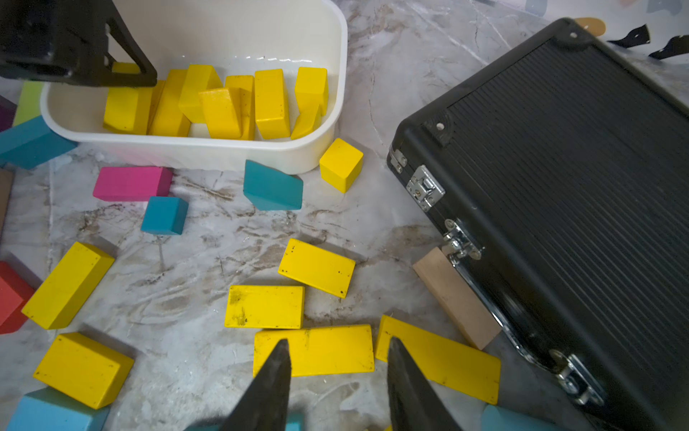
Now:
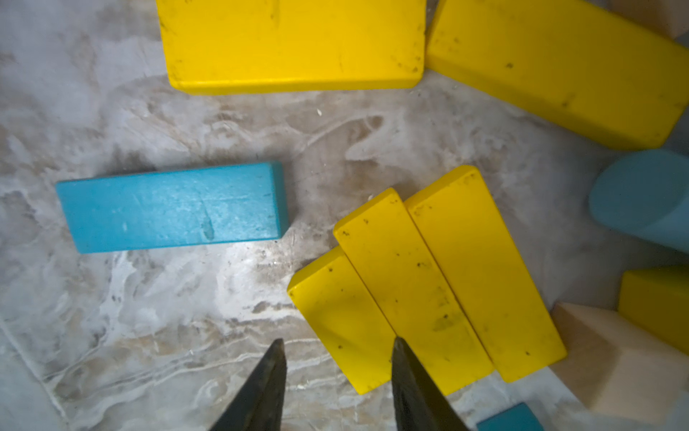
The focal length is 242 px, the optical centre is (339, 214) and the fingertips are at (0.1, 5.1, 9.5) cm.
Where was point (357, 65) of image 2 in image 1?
[344, 366]
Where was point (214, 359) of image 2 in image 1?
out of view
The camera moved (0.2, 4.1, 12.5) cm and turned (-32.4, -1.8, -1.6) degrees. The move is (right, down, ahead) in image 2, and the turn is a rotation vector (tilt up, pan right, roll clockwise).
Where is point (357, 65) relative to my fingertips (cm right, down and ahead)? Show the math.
Same point in image 1: (344, 366)
Lens distortion: small, but non-square pixels can throw off triangulation
Depth by eye ≈ 8.3 cm
Right of the camera ≈ 0.6 cm
Down from the camera ≈ -4.8 cm
From the fingertips = (right, down, depth) - fingertips = (0.6, -4.8, 8.3) - (0.1, 5.1, 9.5) = (0.5, -9.9, -1.2) cm
Between the fingers? no
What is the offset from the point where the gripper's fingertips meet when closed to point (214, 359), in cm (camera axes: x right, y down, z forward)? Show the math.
Same point in image 1: out of view, so can't triangulate
Depth by eye ≈ 13.0 cm
Right of the camera ≈ -6.7 cm
Down from the camera ≈ 7.3 cm
From the fingertips = (right, down, depth) - fingertips = (-6.7, 7.3, 13.0) - (0.1, 5.1, 9.5) = (-6.8, 2.2, 3.5) cm
Between the fingers? no
